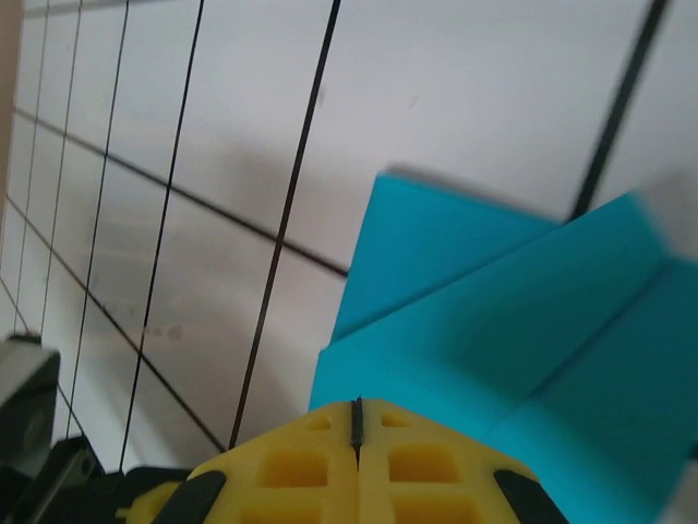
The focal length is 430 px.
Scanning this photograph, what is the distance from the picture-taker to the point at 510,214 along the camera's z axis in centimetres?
10.7

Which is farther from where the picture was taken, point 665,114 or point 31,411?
point 31,411

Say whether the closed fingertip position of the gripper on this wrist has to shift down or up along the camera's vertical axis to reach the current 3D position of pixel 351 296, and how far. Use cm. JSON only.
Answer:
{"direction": "up", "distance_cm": 2.5}

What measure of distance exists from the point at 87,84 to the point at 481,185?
0.33 m

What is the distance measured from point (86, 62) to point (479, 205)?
0.35 meters

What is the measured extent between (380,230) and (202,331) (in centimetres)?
11.5

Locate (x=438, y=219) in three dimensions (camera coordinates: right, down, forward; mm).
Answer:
(25, -13, 119)

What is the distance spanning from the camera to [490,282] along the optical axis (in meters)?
0.10

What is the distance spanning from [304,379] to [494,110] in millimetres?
108

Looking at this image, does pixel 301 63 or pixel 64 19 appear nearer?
pixel 301 63

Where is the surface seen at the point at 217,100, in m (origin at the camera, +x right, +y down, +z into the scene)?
(-0.061, -0.077, 0.200)

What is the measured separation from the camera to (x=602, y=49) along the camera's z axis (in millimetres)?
95

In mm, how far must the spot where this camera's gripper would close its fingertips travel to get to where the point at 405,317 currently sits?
38

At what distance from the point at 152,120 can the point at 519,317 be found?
0.23 meters

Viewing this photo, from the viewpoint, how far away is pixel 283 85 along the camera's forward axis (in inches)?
6.63

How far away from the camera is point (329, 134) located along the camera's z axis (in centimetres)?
15.1

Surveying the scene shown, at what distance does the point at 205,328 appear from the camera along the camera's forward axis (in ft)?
0.67

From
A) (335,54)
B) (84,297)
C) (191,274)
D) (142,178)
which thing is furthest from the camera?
(84,297)

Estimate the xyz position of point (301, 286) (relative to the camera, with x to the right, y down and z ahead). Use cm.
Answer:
(-1.7, 0.7, 16.0)

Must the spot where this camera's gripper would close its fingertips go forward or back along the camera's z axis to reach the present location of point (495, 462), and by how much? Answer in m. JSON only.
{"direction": "back", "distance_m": 0.028}

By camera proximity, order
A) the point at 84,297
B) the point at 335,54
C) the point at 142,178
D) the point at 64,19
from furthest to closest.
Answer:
the point at 64,19, the point at 84,297, the point at 142,178, the point at 335,54

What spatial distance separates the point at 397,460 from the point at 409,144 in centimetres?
9.0

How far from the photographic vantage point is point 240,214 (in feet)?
0.61

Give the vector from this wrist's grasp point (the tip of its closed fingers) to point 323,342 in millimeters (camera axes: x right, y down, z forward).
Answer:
(-11, -8, 59)

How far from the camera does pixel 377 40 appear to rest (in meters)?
0.14

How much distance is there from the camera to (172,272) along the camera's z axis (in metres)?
0.23

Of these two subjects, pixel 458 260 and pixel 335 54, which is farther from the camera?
pixel 335 54
